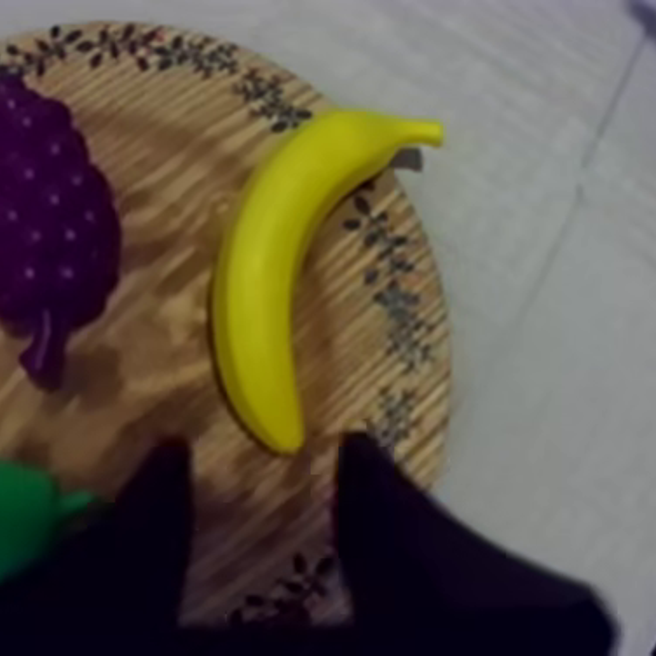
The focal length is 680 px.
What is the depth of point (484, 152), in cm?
31.5
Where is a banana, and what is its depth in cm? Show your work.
Location: (346, 142)
Endpoints: (232, 405), (367, 112)
Size in pixels = √((367 − 232)² + (405 − 112)²) = 323 px
Real size ≈ 13.4 cm
Depth = focal length × real size ÷ size in pixels = 680 × 13.4 ÷ 323 = 28.2 cm
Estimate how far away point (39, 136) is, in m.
0.265
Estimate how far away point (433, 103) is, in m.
0.321
